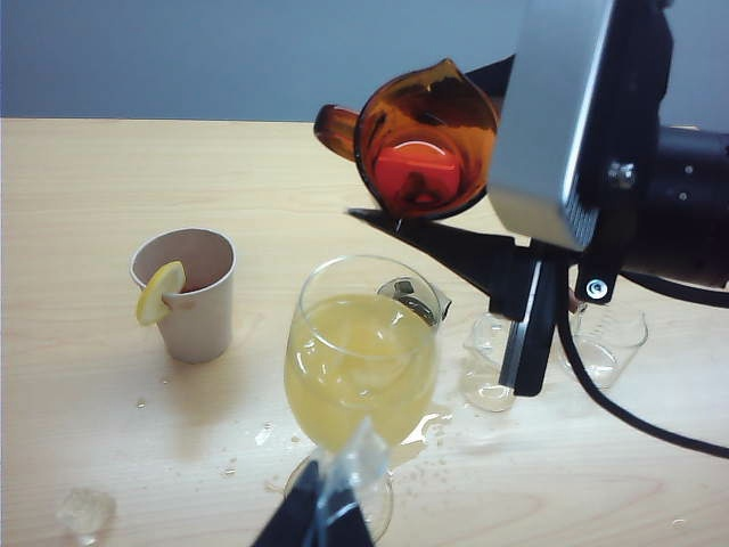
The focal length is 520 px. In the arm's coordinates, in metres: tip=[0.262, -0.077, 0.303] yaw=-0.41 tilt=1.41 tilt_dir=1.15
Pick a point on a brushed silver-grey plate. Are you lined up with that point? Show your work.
Brushed silver-grey plate: pixel (557, 115)
Going straight down, the gripper lands: below the image
Gap right in the image ≈ 0.047 m
Gap up in the image ≈ 0.066 m
Image right, in the arm's axes = (cos(yaw), sin(yaw)) = (cos(-0.41), sin(-0.41)) = (0.917, -0.399)
Image up, in the arm's axes = (-sin(yaw), cos(yaw)) = (0.399, 0.917)
Move = gap right × image right + gap up × image up = 0.047 × (0.917, -0.399) + 0.066 × (0.399, 0.917) = (0.069, 0.042) m
New position = tip + move = (0.262, -0.077) + (0.069, 0.042) = (0.331, -0.035) m
Length of the move = √(0.069² + 0.042²) = 0.081 m
Lined up (within 0.02 m)? 0.081 ≥ 0.02, so no
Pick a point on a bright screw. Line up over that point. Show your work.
Bright screw: pixel (596, 290)
Going straight down, the gripper lands: below the image
Gap right in the image ≈ 0.097 m
Gap up in the image ≈ 0.106 m
Image right, in the arm's axes = (cos(yaw), sin(yaw)) = (cos(-0.41), sin(-0.41)) = (0.917, -0.399)
Image up, in the arm's axes = (-sin(yaw), cos(yaw)) = (0.399, 0.917)
Move = gap right × image right + gap up × image up = 0.097 × (0.917, -0.399) + 0.106 × (0.399, 0.917) = (0.131, 0.058) m
New position = tip + move = (0.262, -0.077) + (0.131, 0.058) = (0.393, -0.019) m
Length of the move = √(0.131² + 0.058²) = 0.143 m
Lined up before moving (within 0.02 m)? 0.143 ≥ 0.02, so no
